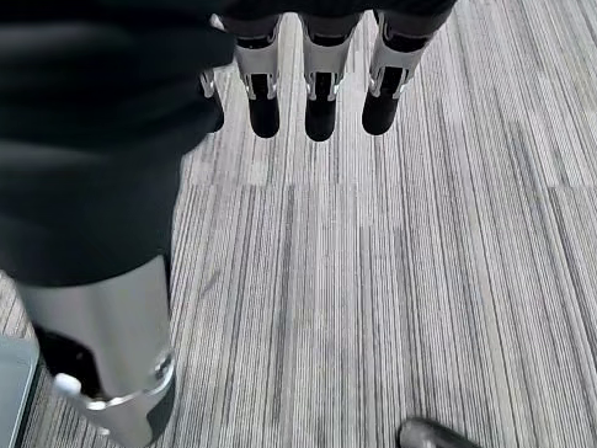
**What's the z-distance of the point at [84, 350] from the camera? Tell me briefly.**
I'd estimate 7.5 centimeters.

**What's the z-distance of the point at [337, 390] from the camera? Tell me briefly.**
I'd estimate 51.5 centimeters.

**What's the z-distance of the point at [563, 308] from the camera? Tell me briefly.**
I'd estimate 54.4 centimeters.

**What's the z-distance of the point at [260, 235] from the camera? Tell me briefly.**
I'd estimate 62.2 centimeters.

